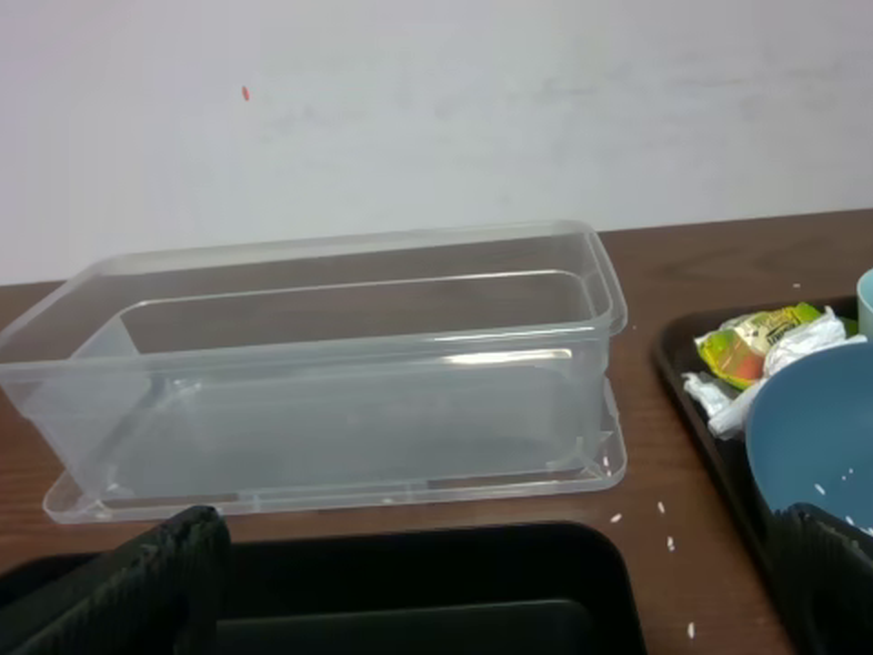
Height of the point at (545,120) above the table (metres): 0.12
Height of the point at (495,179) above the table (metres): 0.06
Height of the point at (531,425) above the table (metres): 0.04
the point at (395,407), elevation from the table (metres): 0.06
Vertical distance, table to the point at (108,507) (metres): 0.00
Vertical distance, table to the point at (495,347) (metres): 0.10
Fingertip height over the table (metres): 0.17
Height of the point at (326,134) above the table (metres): 0.12
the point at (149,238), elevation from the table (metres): 0.04
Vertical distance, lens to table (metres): 0.24
